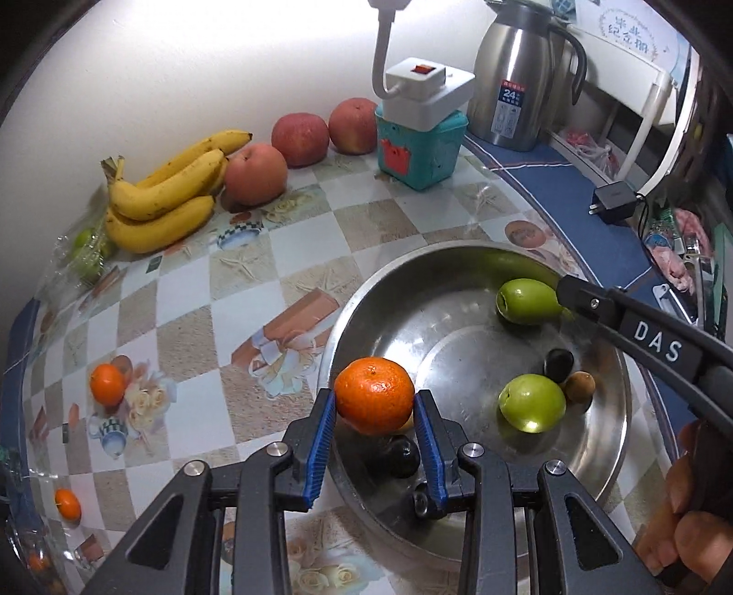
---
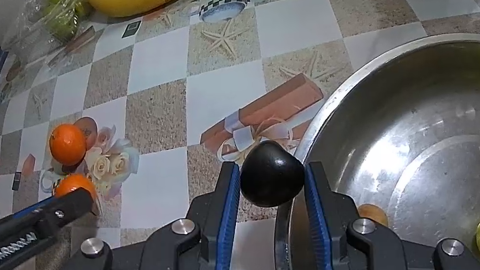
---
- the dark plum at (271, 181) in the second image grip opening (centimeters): 3
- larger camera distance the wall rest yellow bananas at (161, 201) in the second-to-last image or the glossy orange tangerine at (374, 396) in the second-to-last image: wall rest yellow bananas
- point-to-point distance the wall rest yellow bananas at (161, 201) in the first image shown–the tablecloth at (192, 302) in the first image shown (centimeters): 13
